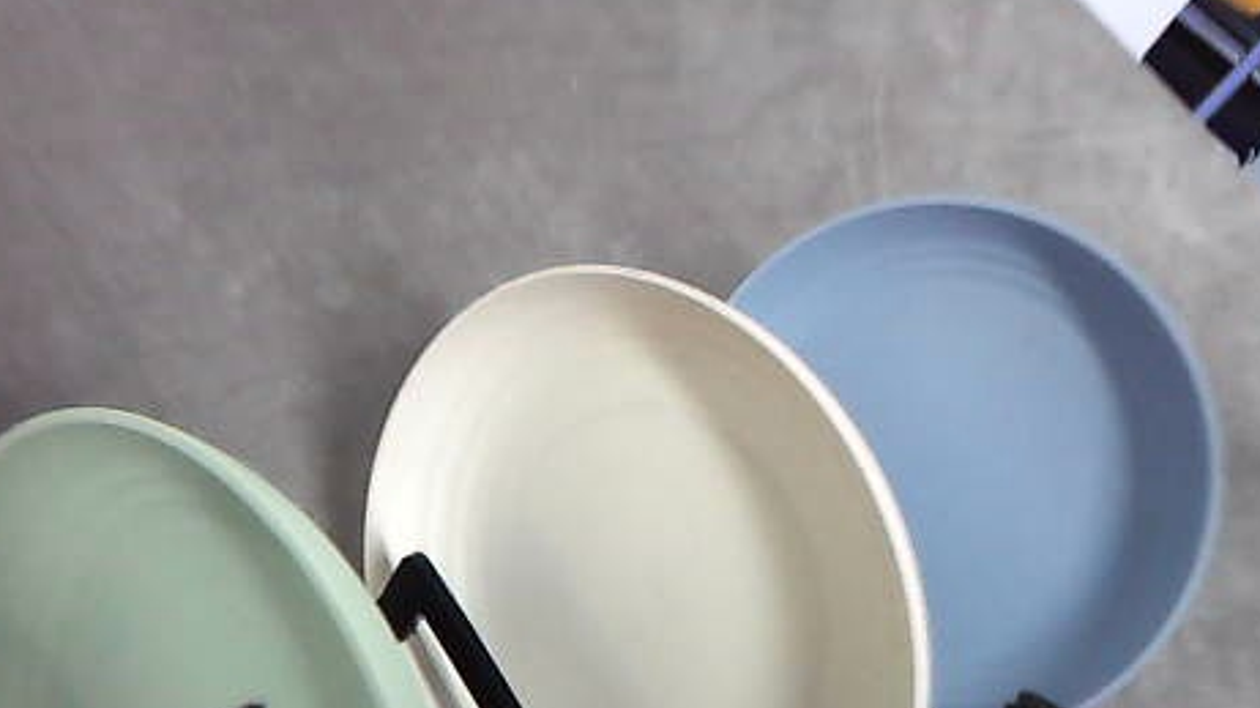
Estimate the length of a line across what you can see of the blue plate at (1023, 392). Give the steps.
Real size ~ 18.3 cm
Edge pixels: (907, 203), (1125, 680)
Size in pixels = sqrt((1125 - 907)**2 + (680 - 203)**2) = 524 px
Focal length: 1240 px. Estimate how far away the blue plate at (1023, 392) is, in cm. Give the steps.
Distance from the camera = focal length * real size / size in pixels = 1240 * 18.3 / 524 = 43.3 cm
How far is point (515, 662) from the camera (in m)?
0.401
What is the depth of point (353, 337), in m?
0.512
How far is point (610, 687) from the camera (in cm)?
38.2
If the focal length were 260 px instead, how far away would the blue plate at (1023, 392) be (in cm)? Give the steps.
Distance from the camera = focal length * real size / size in pixels = 260 * 18.3 / 524 = 9.1 cm
